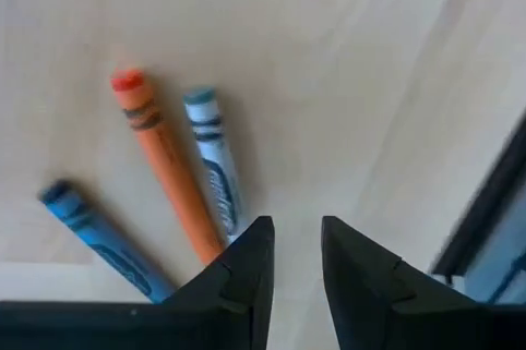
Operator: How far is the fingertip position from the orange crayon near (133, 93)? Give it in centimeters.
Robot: 6.3
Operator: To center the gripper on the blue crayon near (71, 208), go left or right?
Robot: left
